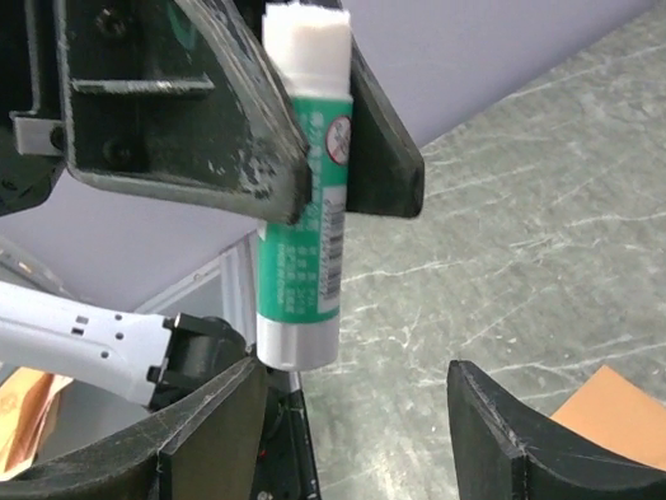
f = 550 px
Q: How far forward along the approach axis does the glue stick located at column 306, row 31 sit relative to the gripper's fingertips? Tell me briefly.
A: 2.4 centimeters.
